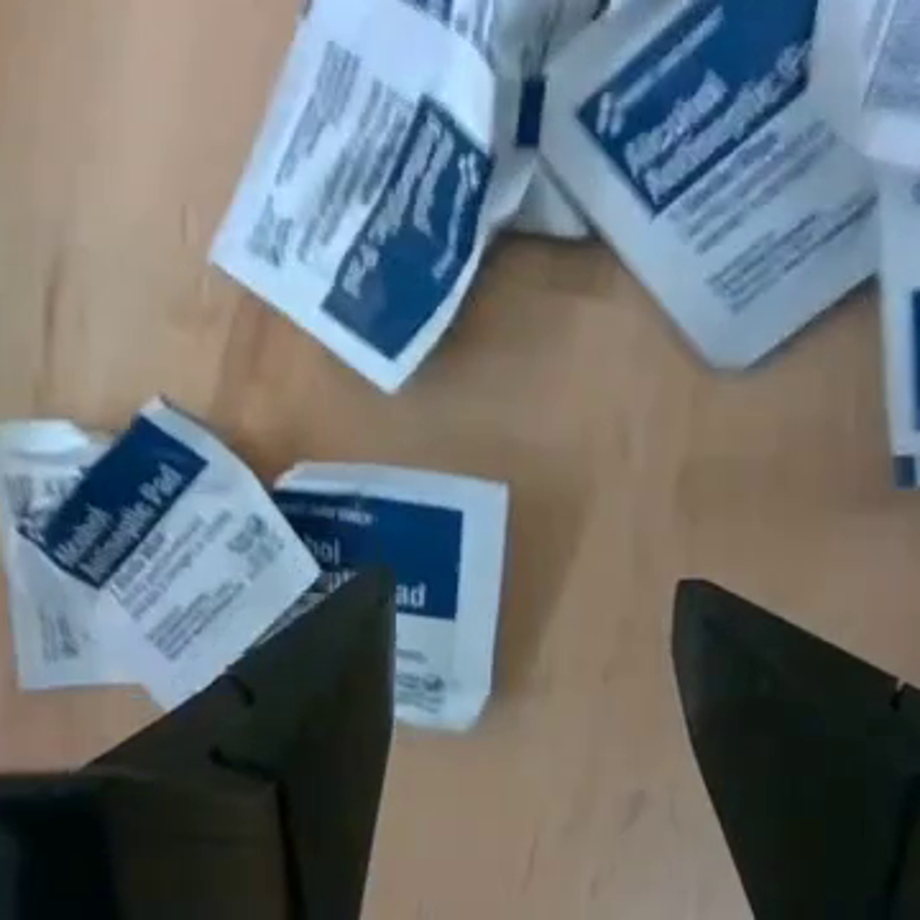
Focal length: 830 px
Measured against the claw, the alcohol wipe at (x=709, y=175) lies right.
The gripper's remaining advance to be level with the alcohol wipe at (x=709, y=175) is 2.4cm.
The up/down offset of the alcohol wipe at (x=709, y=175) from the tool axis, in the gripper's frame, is 5.5cm up.
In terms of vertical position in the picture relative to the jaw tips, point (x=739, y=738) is further down.
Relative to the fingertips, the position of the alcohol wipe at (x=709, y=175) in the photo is higher.
